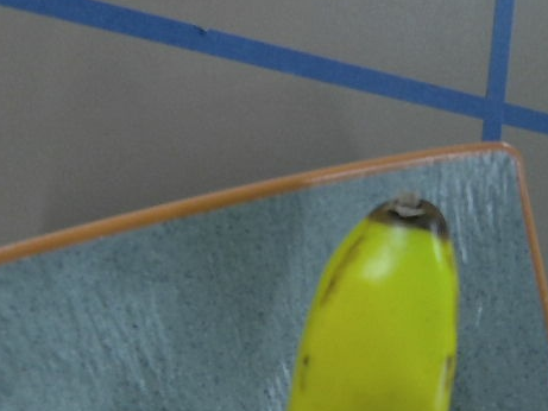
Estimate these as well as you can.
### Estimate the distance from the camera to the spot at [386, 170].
Approx. 17.0 cm.

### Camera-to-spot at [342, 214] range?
Approx. 16.9 cm.

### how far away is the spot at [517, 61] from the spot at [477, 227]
Approx. 11.7 cm.

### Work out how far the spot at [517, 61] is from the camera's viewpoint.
Approx. 25.7 cm.

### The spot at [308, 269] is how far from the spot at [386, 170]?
Approx. 3.9 cm.

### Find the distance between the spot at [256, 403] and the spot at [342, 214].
Approx. 6.3 cm.

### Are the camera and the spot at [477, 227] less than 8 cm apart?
No.

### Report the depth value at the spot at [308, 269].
Approx. 16.8 cm.

